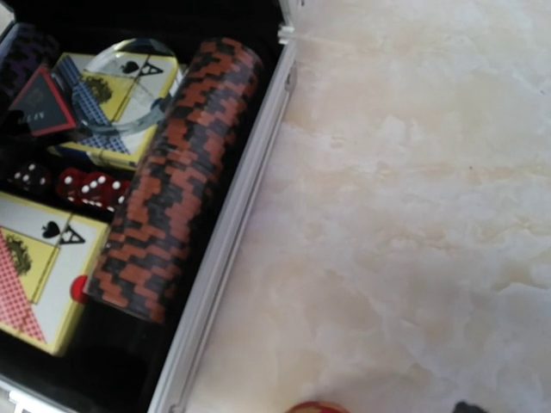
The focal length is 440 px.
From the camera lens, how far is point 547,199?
20.2 centimetres

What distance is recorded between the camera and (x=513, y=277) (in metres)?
0.189

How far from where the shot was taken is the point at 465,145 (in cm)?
22.0

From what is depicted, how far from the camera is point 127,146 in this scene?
21.4 centimetres

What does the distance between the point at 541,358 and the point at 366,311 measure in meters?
0.084

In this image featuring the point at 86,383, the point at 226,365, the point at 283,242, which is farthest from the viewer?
the point at 283,242

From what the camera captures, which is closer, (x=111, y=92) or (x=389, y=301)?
(x=389, y=301)

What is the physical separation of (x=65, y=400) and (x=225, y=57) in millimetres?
170

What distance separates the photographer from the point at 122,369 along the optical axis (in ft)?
0.569

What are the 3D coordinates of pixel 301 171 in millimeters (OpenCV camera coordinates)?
(16, -18, 226)

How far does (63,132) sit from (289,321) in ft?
0.493

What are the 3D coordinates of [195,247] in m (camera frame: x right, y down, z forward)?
(-0.032, 0.017, 0.182)

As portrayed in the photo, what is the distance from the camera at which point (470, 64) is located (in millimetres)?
241

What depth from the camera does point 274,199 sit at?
22.1 centimetres

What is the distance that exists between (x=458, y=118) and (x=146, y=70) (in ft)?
0.565

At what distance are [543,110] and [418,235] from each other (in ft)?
0.363

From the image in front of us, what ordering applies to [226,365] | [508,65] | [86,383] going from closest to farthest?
[86,383] → [226,365] → [508,65]

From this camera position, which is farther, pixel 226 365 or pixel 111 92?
pixel 111 92

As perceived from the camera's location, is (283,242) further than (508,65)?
No

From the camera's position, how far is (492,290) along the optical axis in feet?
0.617

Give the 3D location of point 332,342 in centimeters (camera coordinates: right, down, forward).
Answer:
(2.7, 6.0, 18.9)

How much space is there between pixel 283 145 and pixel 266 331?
0.320ft

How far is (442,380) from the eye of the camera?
0.576 feet
